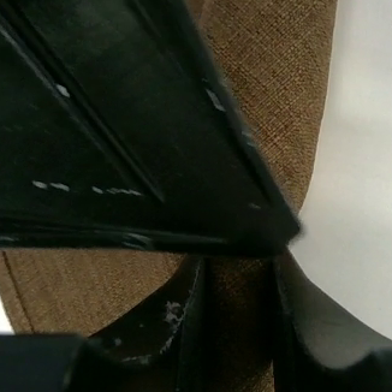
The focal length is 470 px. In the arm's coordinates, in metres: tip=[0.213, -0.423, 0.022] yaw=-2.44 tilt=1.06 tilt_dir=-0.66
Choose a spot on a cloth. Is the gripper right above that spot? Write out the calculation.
Cloth: pixel (273, 24)
Where the gripper would land: (238, 253)
Offset right in the picture ≈ 0.019 m
Offset up in the picture ≈ 0.063 m
Picture right, in the arm's axes = (cos(yaw), sin(yaw)) = (cos(-2.44), sin(-2.44)) = (-0.764, -0.645)
Picture up, in the arm's axes = (-sin(yaw), cos(yaw)) = (0.645, -0.764)
Move = offset right · picture right + offset up · picture up = 0.019 · (-0.764, -0.645) + 0.063 · (0.645, -0.764) = (0.026, -0.060) m
New position = tip + move = (0.213, -0.423) + (0.026, -0.060) = (0.239, -0.483) m
Length of the move = √(0.026² + (-0.060)²) = 0.065 m
Lined up (within 0.02 m)? 0.065 ≥ 0.02, so no
